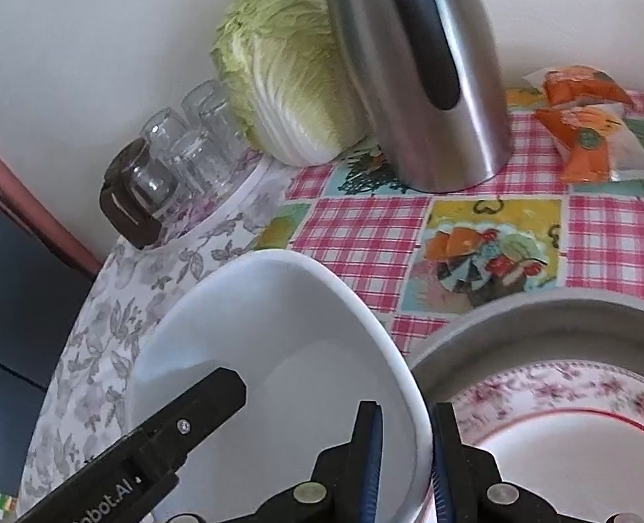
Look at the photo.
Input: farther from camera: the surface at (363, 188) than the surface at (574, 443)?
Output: yes
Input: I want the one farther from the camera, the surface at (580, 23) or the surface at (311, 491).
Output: surface at (580, 23)
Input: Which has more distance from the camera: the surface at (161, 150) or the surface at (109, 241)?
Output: surface at (109, 241)
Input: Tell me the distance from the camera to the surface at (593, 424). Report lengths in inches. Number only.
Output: 6.7
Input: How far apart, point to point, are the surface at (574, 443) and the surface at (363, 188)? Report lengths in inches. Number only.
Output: 12.2
